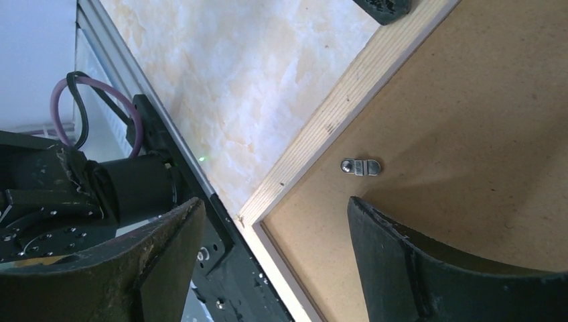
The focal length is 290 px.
**Question:** Can you tell how far the surface at (160, 295) is from the camera in m? Just the number.
**Answer:** 0.094

**Question:** Estimate the distance from the camera to the small metal turn clip @ (360, 167). Give it in m. Just the number.
**Answer:** 0.142

**Question:** Is it the surface at (100, 174) or the surface at (61, 22) that's farther from the camera?
**Answer:** surface at (61, 22)

**Question:** As seen in the photo, which lies farther from the camera: the surface at (529, 78) or the surface at (218, 253)?
**Answer:** surface at (218, 253)

